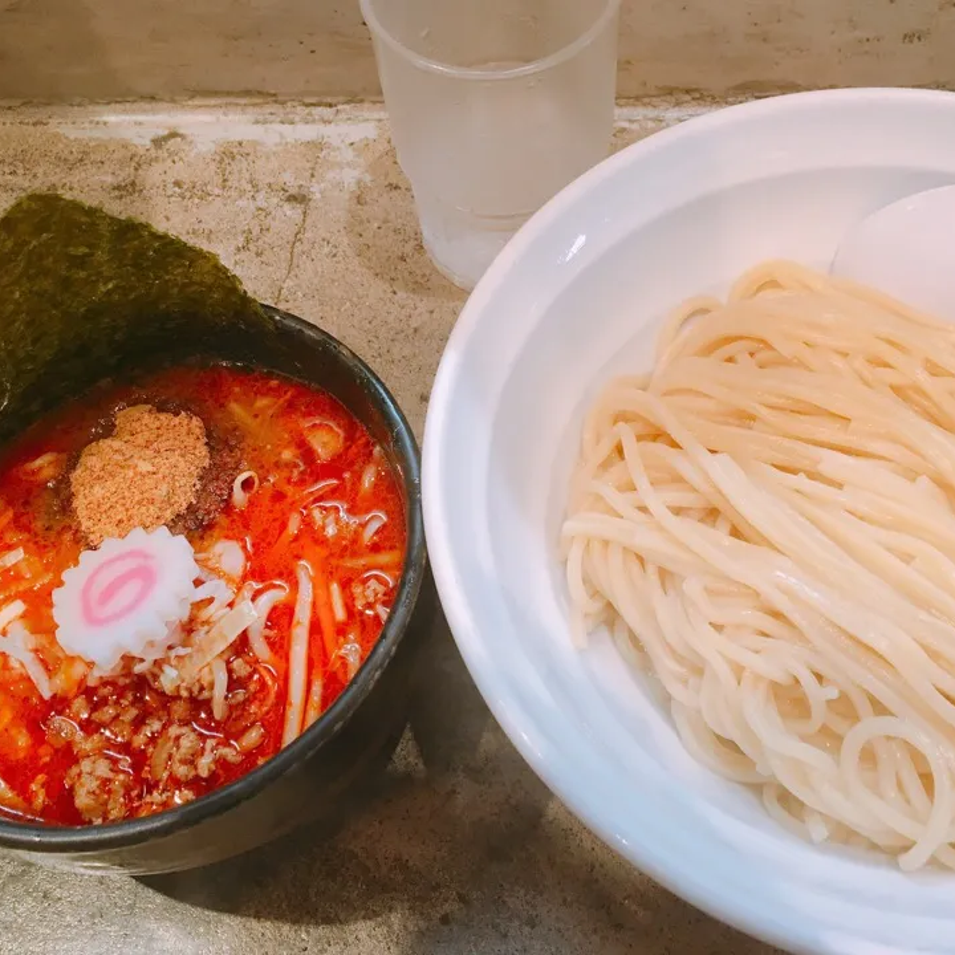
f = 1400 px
What is the true length of the brown powder topping at (139, 472), not its size in pixels (inches)?
1.6 inches
